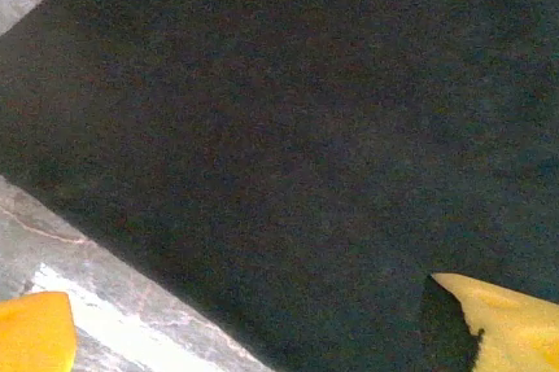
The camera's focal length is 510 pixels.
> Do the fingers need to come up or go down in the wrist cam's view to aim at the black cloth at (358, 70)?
up
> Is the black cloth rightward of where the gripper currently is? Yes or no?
yes
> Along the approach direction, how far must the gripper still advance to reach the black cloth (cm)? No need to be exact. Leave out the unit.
5
